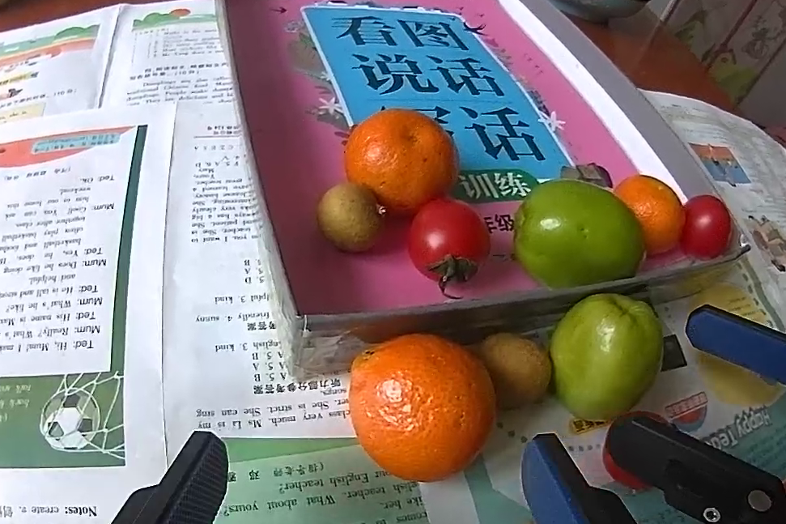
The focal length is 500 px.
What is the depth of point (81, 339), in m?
0.150
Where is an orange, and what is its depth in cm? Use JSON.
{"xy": [422, 403], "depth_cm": 12.7}
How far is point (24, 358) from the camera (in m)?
0.141
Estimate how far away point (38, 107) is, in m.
0.200
